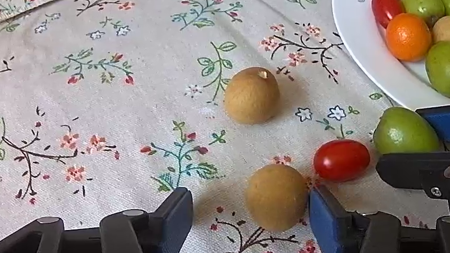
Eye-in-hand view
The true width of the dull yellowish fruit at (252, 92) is 0.026 metres.
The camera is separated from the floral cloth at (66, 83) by 0.209 metres.
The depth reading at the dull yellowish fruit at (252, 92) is 0.185 metres.
